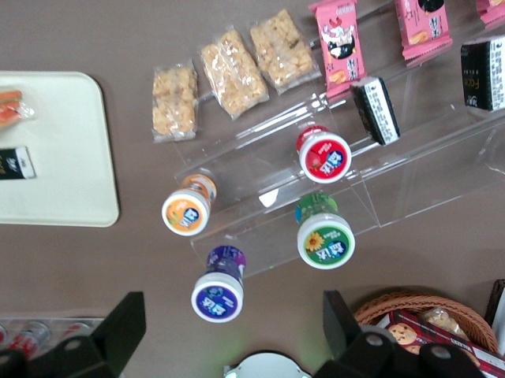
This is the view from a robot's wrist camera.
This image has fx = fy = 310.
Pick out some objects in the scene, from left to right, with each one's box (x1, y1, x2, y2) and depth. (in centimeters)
1. white tray: [0, 71, 119, 227], 51.3 cm
2. clear plastic tray: [0, 317, 104, 358], 64.5 cm
3. small black box: [0, 146, 36, 180], 50.1 cm
4. orange wrapped snack: [0, 88, 34, 128], 48.8 cm
5. clear plastic tray: [176, 0, 505, 276], 48.0 cm
6. pink snack packet: [309, 0, 366, 101], 37.7 cm
7. small black box: [350, 76, 400, 145], 33.0 cm
8. brown wicker basket: [355, 291, 498, 353], 53.9 cm
9. red cookie box: [377, 310, 505, 378], 50.1 cm
10. pink snack packet: [395, 0, 453, 66], 37.3 cm
11. small black box: [461, 36, 505, 111], 32.2 cm

